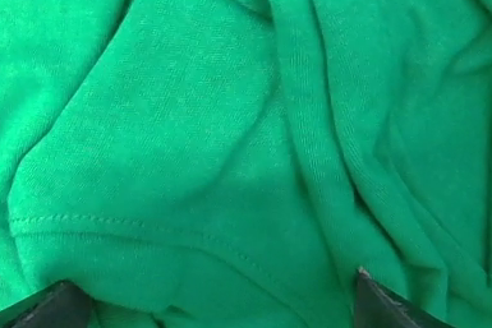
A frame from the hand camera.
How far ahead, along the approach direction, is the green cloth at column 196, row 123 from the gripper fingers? 1.0 inches
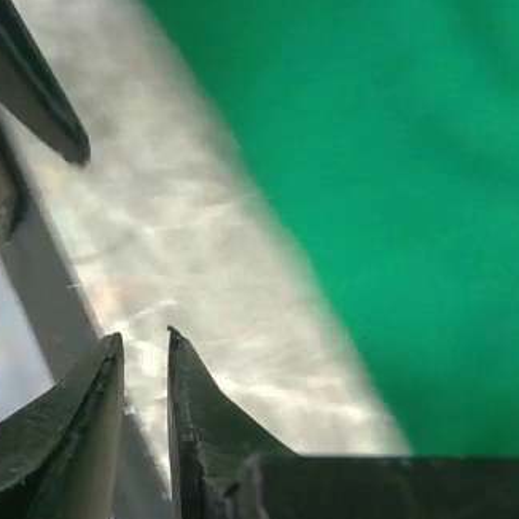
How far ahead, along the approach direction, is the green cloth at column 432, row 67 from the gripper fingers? 1.9 inches
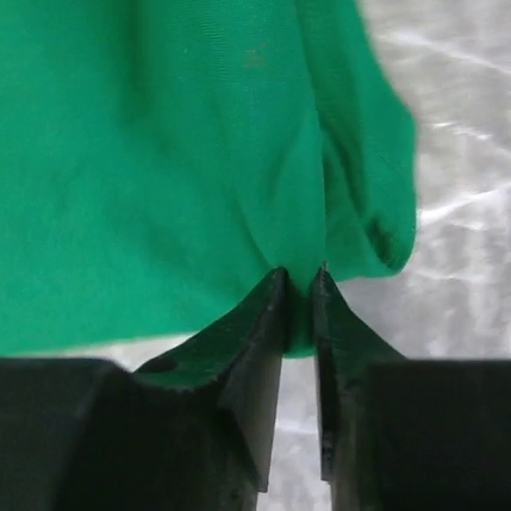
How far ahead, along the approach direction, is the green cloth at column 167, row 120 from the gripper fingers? 2.3 inches
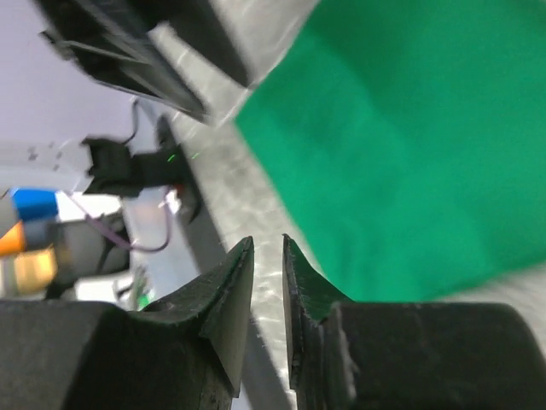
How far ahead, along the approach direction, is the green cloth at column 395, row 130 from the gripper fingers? 3.7 inches
